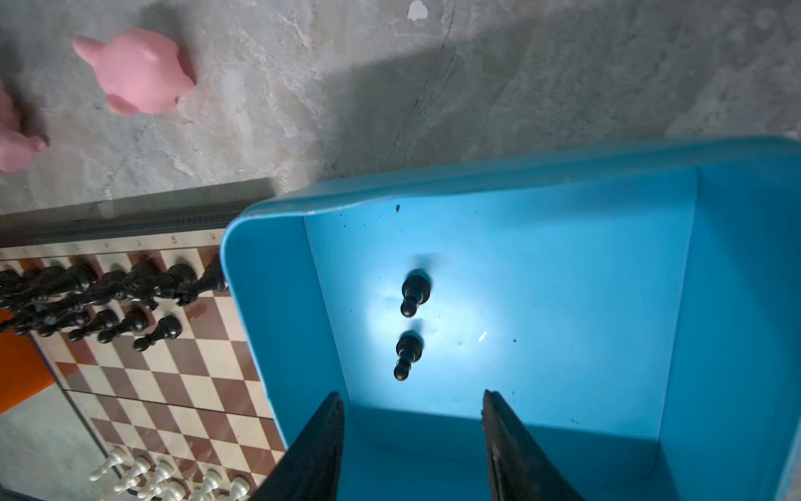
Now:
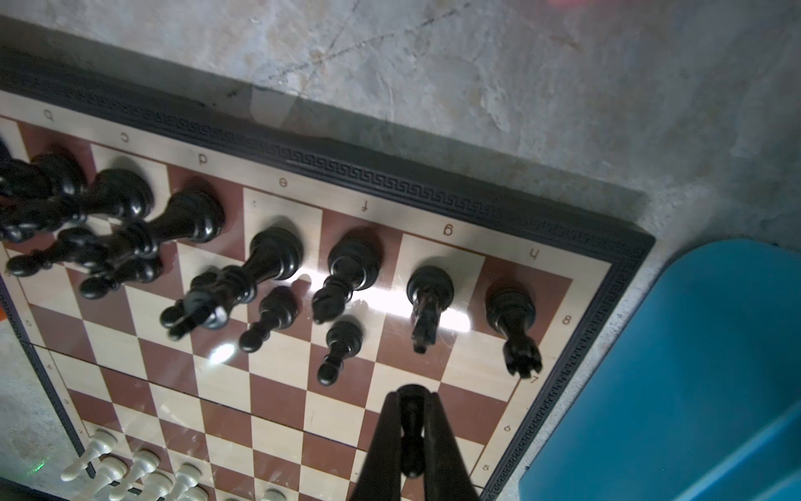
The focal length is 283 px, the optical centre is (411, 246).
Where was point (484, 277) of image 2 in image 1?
[203, 260]
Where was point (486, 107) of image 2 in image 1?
[178, 167]
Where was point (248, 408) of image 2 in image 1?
[164, 400]
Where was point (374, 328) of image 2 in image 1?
[181, 315]
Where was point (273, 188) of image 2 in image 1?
[105, 250]
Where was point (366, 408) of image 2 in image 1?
[211, 376]
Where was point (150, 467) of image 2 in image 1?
[143, 469]
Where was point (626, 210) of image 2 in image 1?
[267, 190]
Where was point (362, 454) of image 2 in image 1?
[230, 416]
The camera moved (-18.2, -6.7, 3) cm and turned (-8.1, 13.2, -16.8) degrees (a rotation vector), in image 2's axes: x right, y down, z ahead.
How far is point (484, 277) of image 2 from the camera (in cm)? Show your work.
Match in image 1: (203, 260)
Lens distortion: small
With the camera's turn undone = (203, 260) rotated by (8.1, -13.2, 16.8) degrees = (87, 130)
Disparity in x = 87 - 484 = -397 px
Pixels from centre = 87 - 411 = -324 px
Depth = (focal length * move right - pixels from centre * move ahead) / disparity = (283 * (-18.2) - (-324) * 3) / (-397) = (-5150.6 - (-972)) / (-397) = -4178.6 / (-397) = 10.5 cm
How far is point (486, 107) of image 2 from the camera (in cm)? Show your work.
Match in image 1: (178, 167)
Lens distortion: small
With the camera's turn undone = (178, 167) rotated by (8.1, -13.2, 16.8) degrees = (69, -8)
Disparity in x = 69 - 486 = -417 px
Pixels from centre = 69 - 411 = -342 px
Depth = (focal length * move right - pixels from centre * move ahead) / disparity = (283 * (-18.2) - (-342) * 3) / (-417) = (-5150.6 - (-1026)) / (-417) = -4124.6 / (-417) = 9.9 cm
